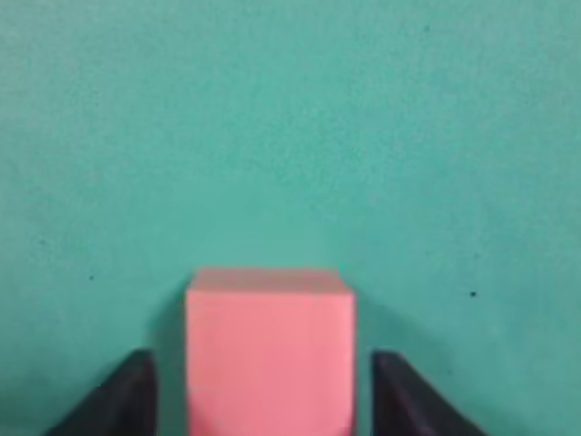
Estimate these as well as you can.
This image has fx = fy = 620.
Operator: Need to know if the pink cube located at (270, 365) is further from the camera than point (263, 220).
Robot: No
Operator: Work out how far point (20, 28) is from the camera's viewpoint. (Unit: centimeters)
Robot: 14.1
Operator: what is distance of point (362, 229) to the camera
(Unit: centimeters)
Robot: 14.7
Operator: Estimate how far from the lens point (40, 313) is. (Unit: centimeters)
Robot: 14.5
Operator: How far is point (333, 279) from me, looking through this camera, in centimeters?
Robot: 13.5
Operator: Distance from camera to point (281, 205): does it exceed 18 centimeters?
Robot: No
